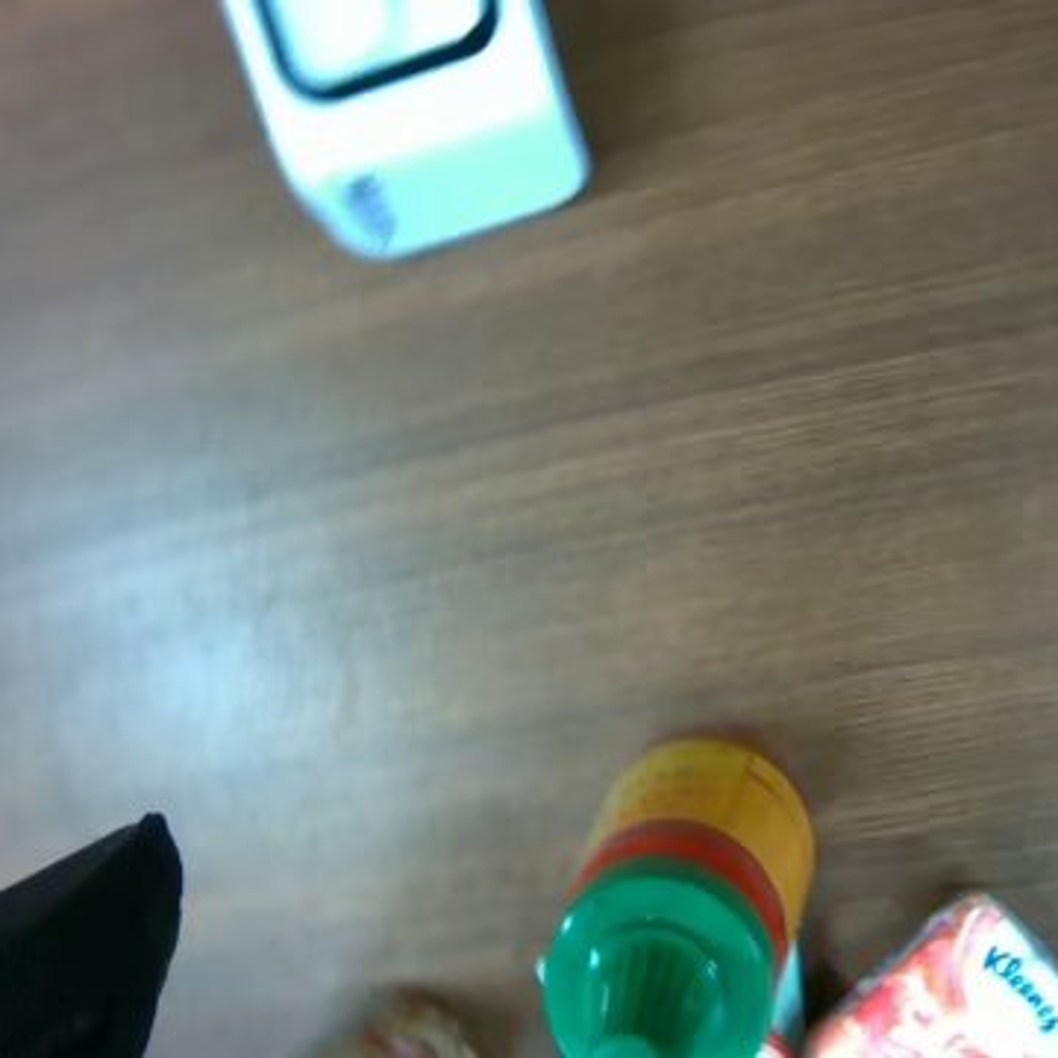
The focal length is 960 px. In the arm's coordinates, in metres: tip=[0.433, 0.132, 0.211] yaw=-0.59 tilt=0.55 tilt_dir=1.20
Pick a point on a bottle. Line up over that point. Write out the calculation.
Bottle: at (683, 921)
Where the gripper would land: (730, 704)
Gap right in the image: about -0.002 m
Gap up in the image: about -0.026 m
Image right, in the arm's axes = (cos(yaw), sin(yaw)) = (cos(-0.59), sin(-0.59)) = (0.831, -0.556)
Image up, in the arm's axes = (-sin(yaw), cos(yaw)) = (0.556, 0.831)
Move = gap right * image right + gap up * image up = -0.002 * (0.831, -0.556) + (-0.026) * (0.556, 0.831) = (-0.016, -0.020) m
Target = tip + move = (0.433, 0.132) + (-0.016, -0.020) = (0.417, 0.112) m
Length of the move = sqrt((-0.016)^2 + (-0.020)^2) = 0.026 m
Lined up to begin with (within 0.02 m)? 0.026 >= 0.02, so no
